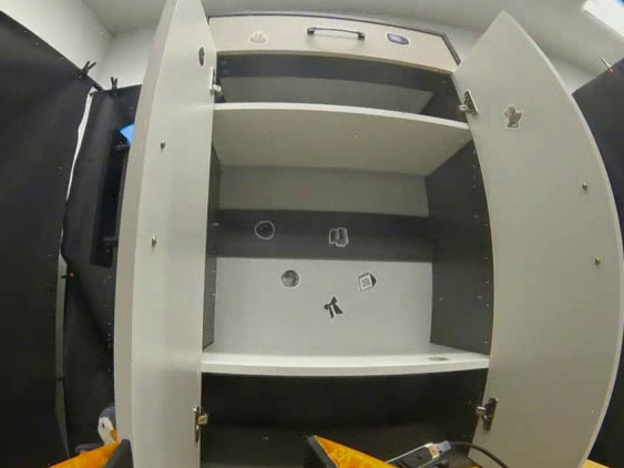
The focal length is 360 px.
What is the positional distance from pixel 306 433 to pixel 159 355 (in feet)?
1.574

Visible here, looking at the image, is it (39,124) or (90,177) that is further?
(90,177)

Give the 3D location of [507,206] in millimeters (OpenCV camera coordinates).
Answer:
(308, -60, 496)

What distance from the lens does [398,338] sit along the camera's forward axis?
0.783m

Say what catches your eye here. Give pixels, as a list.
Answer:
- cabinet [340, 360]

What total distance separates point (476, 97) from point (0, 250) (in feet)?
3.765

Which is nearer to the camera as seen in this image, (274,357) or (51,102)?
(274,357)

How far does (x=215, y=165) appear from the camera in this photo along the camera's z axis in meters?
0.712

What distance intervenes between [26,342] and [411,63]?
125.1cm

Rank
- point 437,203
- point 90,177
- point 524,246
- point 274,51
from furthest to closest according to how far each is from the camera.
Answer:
point 90,177 > point 437,203 > point 274,51 > point 524,246

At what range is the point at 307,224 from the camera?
31.83 inches

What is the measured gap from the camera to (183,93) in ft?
1.155

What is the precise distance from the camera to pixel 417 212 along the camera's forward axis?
2.812 feet

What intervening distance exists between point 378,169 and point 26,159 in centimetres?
97.5

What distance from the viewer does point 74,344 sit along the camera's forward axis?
87.1 centimetres

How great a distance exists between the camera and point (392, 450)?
0.517 m

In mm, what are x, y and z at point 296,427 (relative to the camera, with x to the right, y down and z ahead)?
(-11, 435, 615)

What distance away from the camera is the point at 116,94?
3.856 ft
